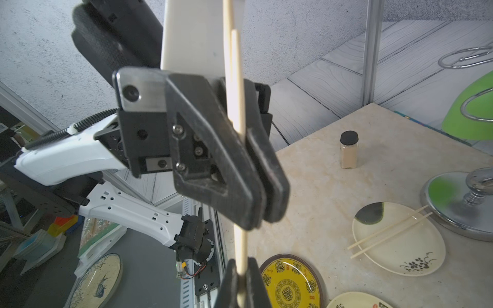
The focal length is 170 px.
Operator: left/right distance from the fingertips to the small plate seen at x=411, y=253
[cm] No need to be exact.
Robot: right by 34 centimetres
Operator: Along the approach vector, what's the offset from the TCP to the small plate seen at x=411, y=253, in cm? No need to be exact.
Robot: 18 centimetres
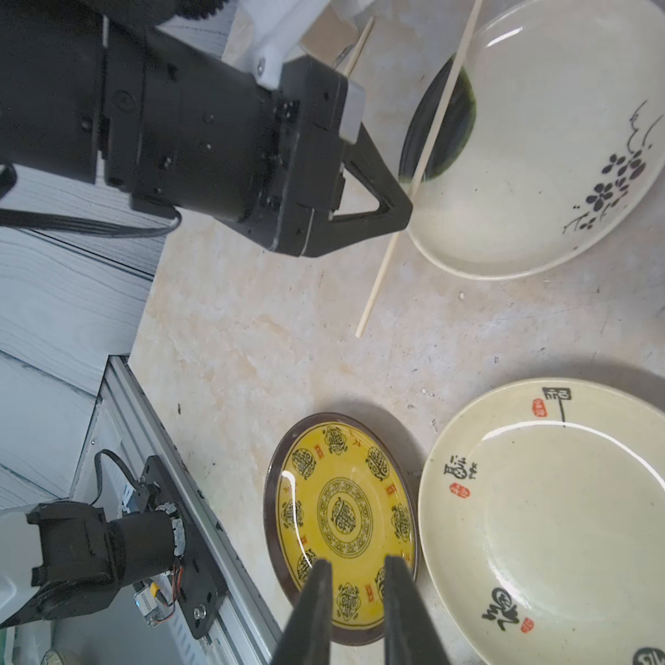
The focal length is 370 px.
Operator: left/right distance from the fingertips to the yellow plate seen at x=338, y=511
[cm] No need to be exact.
Robot: left by 2 centimetres
Operator: Along the approach vector, what's the offset from the TCP to the yellow plate seen at x=338, y=511, in cm? No need to be exact.
Robot: 14 centimetres
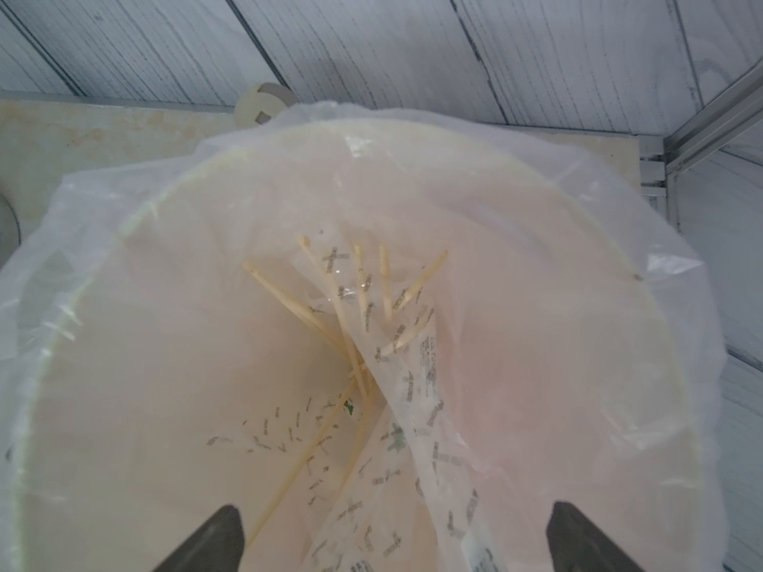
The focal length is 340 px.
Operator: left/right distance from the fingertips to the packaging seen at x=141, y=389
[cm] No need to be exact.
Robot: left by 9 centimetres
Operator: Along the approach vector, what's the offset from the TCP to the packaging seen at x=141, y=389, in cm? No need to be exact.
Robot: 4 centimetres
